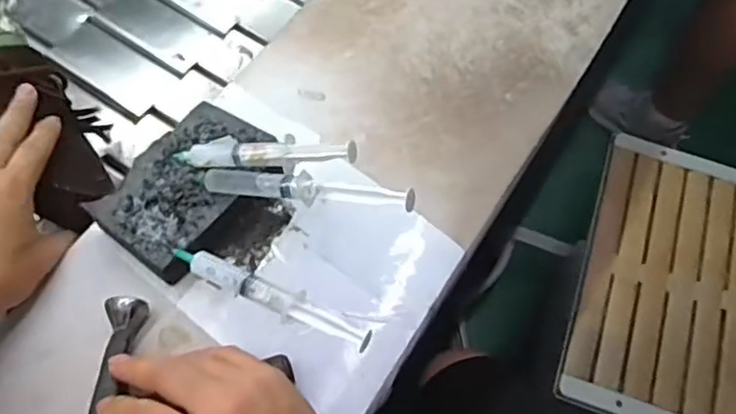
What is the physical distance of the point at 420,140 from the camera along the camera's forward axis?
538 millimetres

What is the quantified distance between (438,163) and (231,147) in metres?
0.174

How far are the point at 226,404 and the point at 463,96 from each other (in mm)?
330

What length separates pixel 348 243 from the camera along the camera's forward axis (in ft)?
1.602

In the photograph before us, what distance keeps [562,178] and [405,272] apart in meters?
1.005

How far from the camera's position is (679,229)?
0.826m

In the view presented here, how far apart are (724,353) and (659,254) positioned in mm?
137

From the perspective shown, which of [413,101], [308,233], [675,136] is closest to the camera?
[308,233]

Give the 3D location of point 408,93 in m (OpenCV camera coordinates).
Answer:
(0.035, -0.100, 0.553)

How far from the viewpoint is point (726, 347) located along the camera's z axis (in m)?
0.756

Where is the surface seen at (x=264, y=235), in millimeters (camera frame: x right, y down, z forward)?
(-80, 23, 491)

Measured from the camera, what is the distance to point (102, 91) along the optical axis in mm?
605

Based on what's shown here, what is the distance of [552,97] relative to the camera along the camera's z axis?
0.571 meters

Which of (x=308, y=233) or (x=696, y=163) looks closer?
(x=308, y=233)

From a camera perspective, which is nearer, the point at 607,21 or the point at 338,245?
the point at 338,245

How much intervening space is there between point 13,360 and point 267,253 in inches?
7.37

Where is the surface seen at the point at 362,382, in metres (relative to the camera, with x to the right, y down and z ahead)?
(-0.004, 0.126, 0.451)

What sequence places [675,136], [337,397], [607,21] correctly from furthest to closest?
[675,136] → [607,21] → [337,397]

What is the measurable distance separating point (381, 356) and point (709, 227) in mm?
577

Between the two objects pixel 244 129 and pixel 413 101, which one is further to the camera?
pixel 413 101

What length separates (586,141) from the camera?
1419 mm

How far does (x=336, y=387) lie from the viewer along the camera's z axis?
1.470ft

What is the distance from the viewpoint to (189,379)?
377 millimetres
